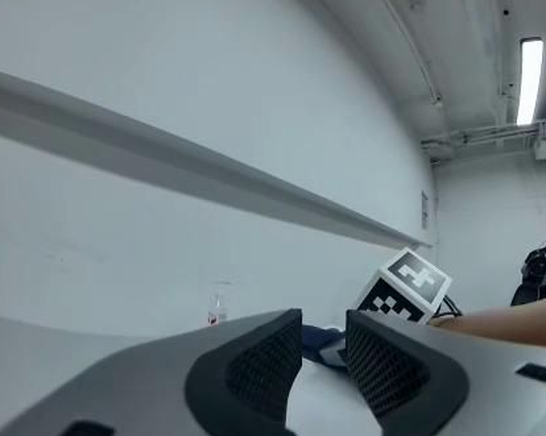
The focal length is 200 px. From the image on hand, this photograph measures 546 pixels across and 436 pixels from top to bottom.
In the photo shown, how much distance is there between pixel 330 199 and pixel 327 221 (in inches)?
9.62

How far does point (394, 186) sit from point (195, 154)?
170.0 centimetres

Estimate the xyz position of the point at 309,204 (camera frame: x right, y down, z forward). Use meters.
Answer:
(0.220, -0.082, 1.213)

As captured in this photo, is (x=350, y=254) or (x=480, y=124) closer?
(x=350, y=254)

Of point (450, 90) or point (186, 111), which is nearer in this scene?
point (186, 111)

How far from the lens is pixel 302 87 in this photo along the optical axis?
3.344 ft

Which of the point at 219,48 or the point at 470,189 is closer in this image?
the point at 219,48

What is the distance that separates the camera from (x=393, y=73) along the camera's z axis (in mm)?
1624

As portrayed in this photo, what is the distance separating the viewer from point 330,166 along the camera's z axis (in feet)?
3.655

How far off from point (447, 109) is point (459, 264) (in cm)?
237.5

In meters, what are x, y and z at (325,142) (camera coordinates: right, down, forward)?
(0.292, -0.447, 1.102)

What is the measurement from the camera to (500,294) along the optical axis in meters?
1.577

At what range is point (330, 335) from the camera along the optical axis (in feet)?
0.856

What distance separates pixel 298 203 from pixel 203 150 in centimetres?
60.7

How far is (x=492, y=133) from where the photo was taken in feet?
5.294

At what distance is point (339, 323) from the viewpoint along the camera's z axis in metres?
1.299

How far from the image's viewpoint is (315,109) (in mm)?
1072
